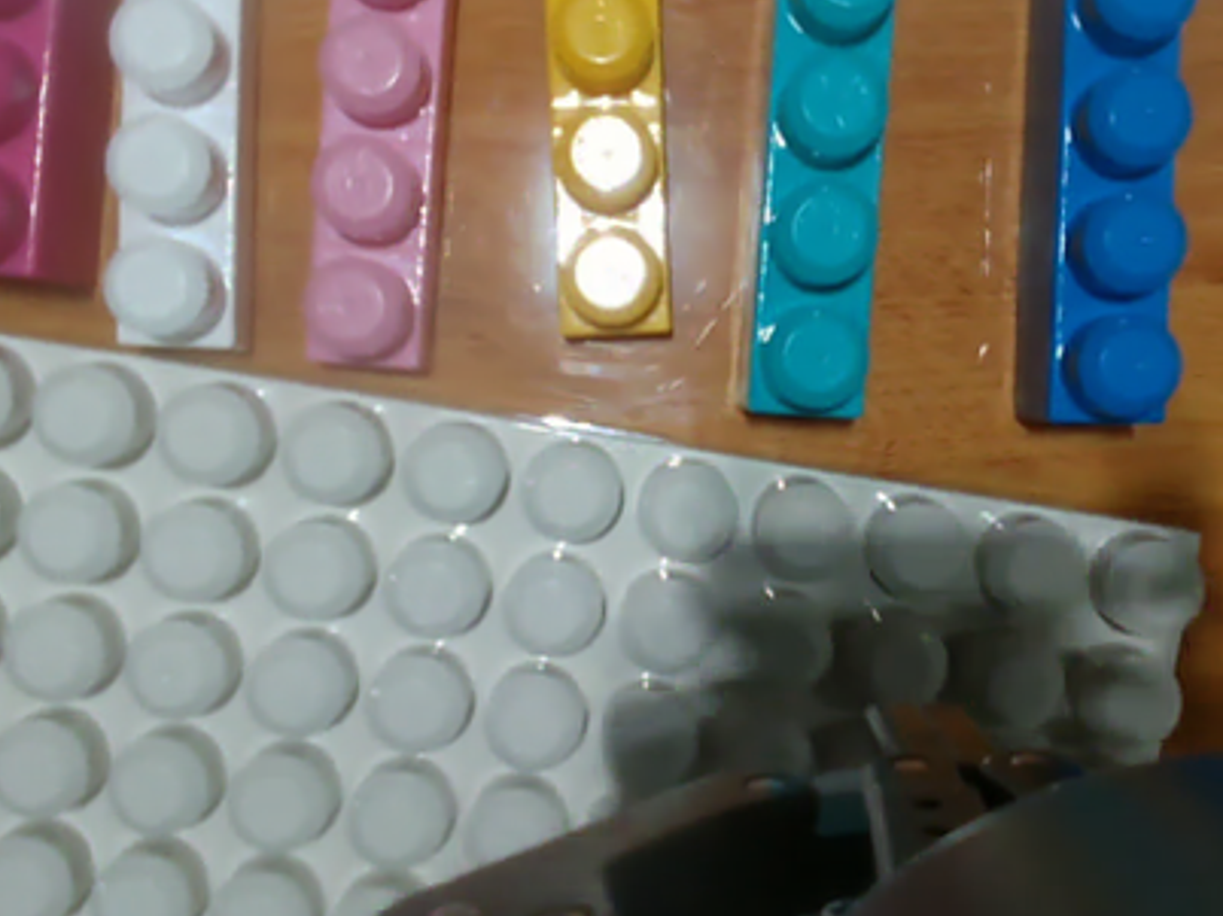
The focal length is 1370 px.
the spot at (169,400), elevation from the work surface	26 millimetres
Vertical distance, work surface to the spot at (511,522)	23 millimetres
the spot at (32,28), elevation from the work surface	38 millimetres
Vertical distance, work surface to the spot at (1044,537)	36 millimetres
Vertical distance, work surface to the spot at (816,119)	58 millimetres
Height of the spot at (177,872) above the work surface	30 millimetres
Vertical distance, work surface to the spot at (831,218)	58 millimetres
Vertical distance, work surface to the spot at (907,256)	0 millimetres
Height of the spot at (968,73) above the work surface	0 millimetres
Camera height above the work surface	402 millimetres
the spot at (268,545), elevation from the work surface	24 millimetres
